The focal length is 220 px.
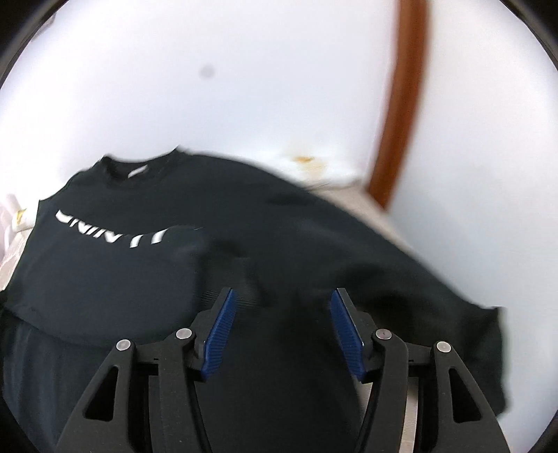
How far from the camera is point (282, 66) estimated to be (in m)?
0.301

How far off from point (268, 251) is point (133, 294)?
0.497 feet

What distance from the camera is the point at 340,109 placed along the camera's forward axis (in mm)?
383

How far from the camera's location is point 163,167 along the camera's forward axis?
0.344 meters

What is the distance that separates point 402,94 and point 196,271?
0.494m

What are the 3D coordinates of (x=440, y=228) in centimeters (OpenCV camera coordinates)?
(31.3, -1.7, 34.9)

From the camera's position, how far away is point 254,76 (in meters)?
0.304

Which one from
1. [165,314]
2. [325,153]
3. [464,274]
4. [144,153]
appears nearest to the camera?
[165,314]

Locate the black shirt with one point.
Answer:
[244, 251]

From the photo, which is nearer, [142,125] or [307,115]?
[142,125]

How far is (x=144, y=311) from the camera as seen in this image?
0.534 ft

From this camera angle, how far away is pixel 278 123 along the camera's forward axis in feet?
1.241

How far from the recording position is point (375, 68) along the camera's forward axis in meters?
0.324

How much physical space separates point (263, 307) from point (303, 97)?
0.377 m

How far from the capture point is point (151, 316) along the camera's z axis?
0.161 meters

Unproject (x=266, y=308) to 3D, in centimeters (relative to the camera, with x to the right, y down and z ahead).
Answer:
(-1.5, 6.1, 17.9)

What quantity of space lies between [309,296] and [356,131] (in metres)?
0.402

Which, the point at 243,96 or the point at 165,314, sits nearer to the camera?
the point at 165,314
